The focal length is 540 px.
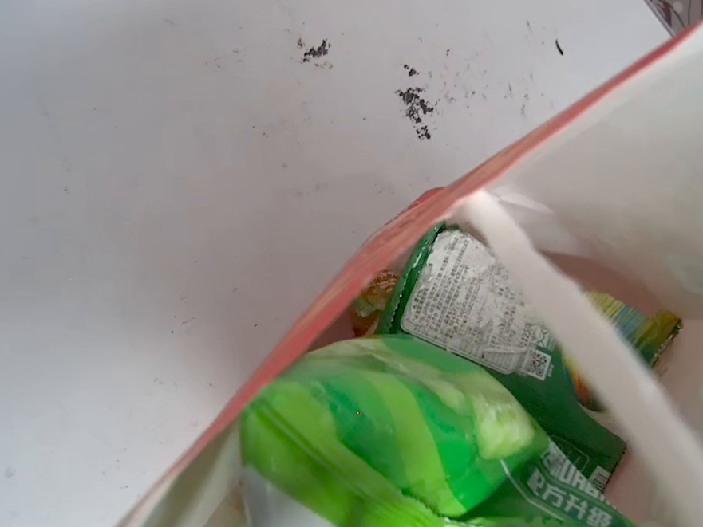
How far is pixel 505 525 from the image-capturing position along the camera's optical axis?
14.8 centimetres

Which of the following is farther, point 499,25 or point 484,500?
point 499,25

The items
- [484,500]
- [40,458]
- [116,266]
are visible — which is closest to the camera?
[484,500]

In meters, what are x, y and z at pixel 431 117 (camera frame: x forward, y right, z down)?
(0.444, 0.066, -0.111)

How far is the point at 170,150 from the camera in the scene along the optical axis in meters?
0.396

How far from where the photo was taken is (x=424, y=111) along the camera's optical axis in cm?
44.5

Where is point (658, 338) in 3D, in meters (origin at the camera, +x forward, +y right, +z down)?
(0.259, 0.151, 0.035)

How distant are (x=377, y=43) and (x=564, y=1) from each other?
0.198 m

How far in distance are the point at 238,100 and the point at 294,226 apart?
10.6 cm

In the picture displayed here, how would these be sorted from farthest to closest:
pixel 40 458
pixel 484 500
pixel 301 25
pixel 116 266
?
pixel 301 25 > pixel 116 266 > pixel 40 458 > pixel 484 500

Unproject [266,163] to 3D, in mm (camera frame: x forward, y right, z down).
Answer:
(405, -62, -68)

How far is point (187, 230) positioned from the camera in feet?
1.238

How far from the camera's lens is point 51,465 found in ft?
1.033

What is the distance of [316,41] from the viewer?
1.479 ft

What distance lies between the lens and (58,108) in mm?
393

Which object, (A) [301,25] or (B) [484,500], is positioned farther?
(A) [301,25]

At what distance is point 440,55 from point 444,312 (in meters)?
0.284

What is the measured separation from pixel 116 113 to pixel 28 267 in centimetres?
12.0

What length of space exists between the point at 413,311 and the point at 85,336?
21.5 centimetres

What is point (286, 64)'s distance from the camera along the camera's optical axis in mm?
438

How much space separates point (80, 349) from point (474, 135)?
32.6cm

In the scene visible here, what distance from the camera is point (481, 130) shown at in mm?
448
